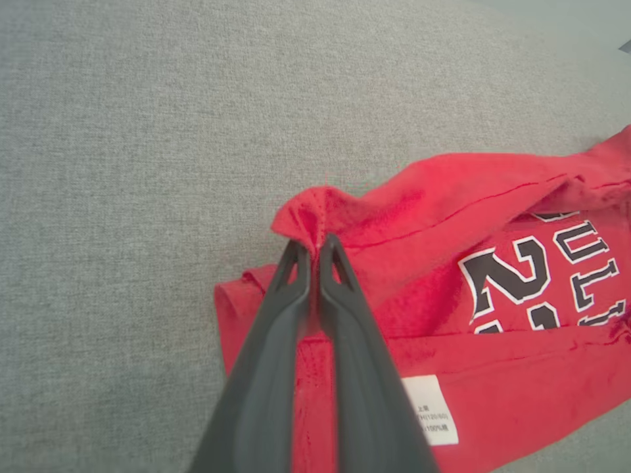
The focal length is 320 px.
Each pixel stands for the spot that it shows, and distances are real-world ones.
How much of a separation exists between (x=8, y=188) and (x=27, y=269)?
0.04 m

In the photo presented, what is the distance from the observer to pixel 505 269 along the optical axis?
21.2 centimetres

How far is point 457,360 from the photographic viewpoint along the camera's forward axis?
0.18m

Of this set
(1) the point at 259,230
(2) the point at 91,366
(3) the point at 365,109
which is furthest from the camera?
(3) the point at 365,109

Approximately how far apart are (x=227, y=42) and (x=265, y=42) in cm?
2.5

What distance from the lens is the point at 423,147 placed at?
0.716ft

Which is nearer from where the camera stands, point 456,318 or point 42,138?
point 42,138

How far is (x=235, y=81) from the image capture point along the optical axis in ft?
0.61

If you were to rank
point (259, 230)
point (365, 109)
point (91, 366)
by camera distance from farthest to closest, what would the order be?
point (365, 109) > point (259, 230) > point (91, 366)

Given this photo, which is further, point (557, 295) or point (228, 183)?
point (557, 295)

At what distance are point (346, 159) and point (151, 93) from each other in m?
0.12

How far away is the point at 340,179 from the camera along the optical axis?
0.19 m

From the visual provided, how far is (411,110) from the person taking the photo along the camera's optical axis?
225 mm

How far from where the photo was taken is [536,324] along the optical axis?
0.21 meters

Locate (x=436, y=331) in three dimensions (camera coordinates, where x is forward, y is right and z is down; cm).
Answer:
(18.4, 6.7, 5.3)

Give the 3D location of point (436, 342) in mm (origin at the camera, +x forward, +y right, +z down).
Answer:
(180, 66, 58)

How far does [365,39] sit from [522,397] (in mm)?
258

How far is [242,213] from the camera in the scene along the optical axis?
164 mm

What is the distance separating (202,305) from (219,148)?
8.2 centimetres

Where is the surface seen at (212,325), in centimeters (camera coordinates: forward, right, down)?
(14.7, -4.7, 4.1)

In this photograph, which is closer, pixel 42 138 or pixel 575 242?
pixel 42 138

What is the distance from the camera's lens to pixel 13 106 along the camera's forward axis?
0.470 ft

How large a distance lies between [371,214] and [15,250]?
0.16 metres
